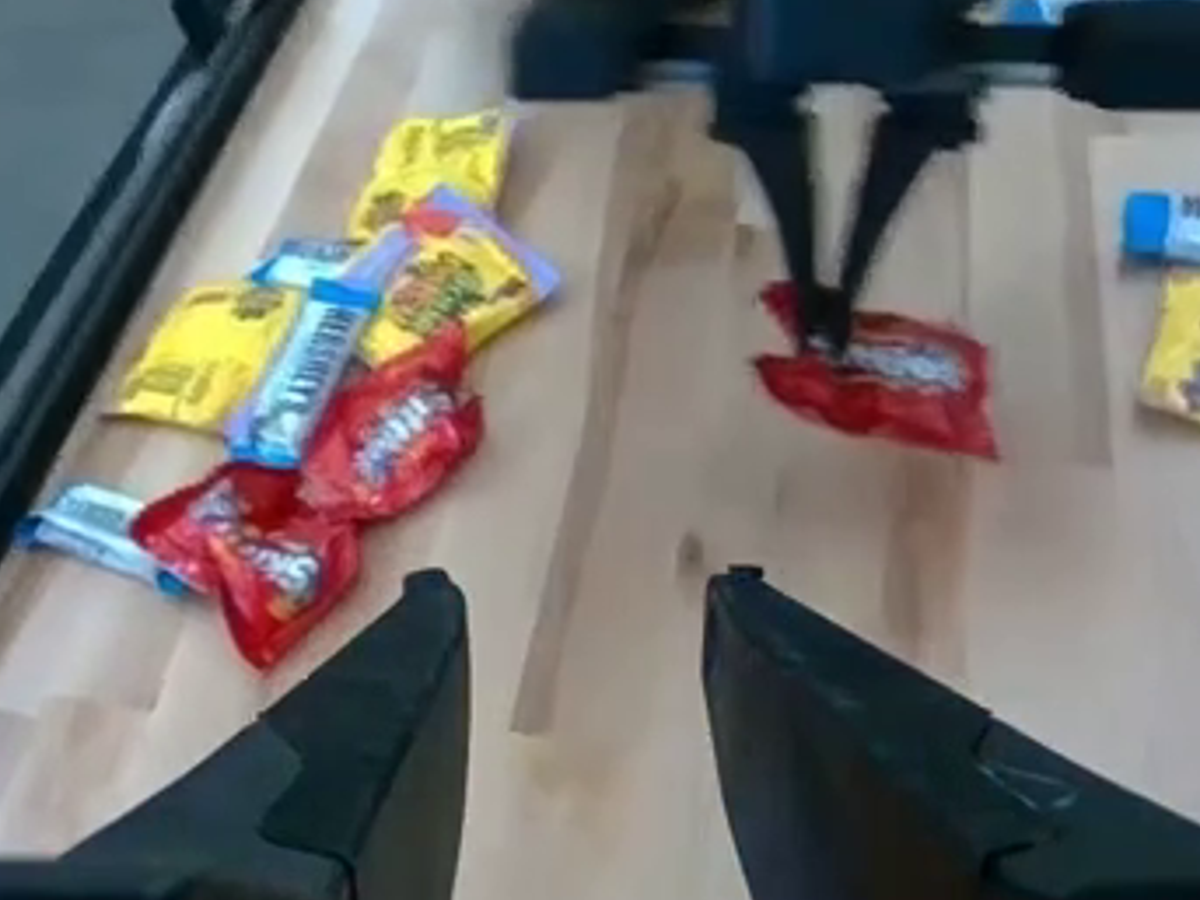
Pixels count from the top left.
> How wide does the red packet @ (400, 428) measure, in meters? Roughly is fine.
about 0.07 m
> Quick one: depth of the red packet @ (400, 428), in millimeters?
about 423 mm
